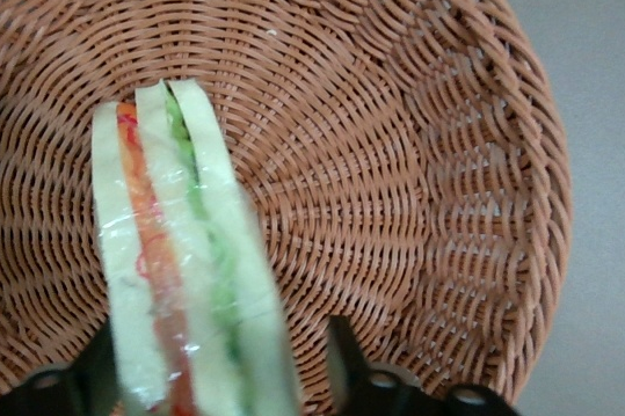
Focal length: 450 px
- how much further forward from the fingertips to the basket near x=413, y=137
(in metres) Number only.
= 0.058
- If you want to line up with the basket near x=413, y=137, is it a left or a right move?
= right
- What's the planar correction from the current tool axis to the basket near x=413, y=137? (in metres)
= 0.082 to the right, 0.068 up
